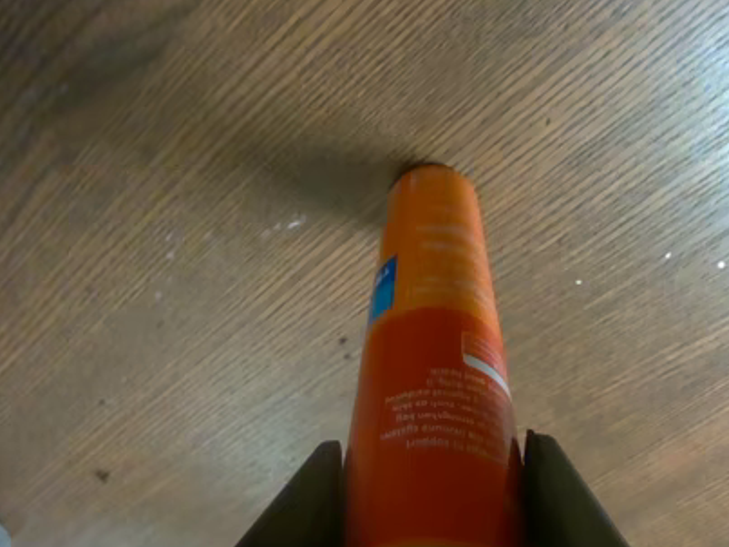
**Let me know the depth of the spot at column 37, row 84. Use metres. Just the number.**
0.170

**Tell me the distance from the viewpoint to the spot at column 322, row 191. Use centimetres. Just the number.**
17.8

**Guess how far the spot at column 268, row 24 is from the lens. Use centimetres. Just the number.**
15.5

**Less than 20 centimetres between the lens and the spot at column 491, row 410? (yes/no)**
yes

